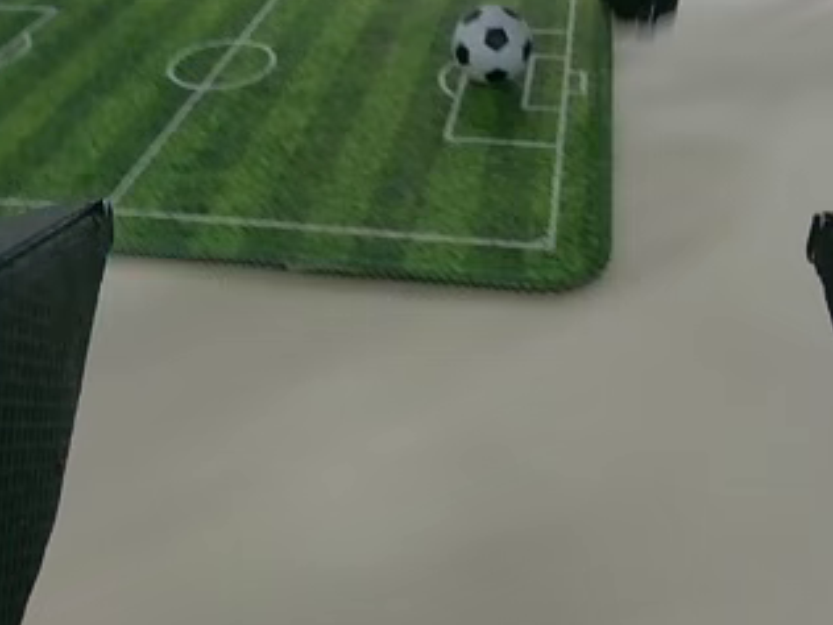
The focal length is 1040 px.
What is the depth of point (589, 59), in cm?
31.2
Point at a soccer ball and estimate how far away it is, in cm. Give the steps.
Location: (488, 40)
Opposite edges: (454, 44), (531, 44)
Size in pixels = 531 − 454 = 77 px
Physical size ≈ 2.2 cm
Distance = focal length × physical size ÷ size in pixels = 1040 × 2.2 ÷ 77 = 29.7 cm
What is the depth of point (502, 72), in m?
0.296
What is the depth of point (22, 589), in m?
0.077
